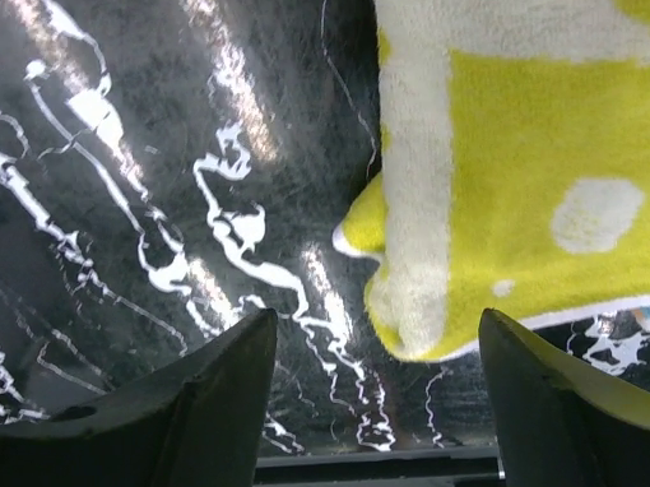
(1) Robot, is the towel located at (576, 145) under 3.4 centimeters from your finger tips? (Y/N)
Solution: N
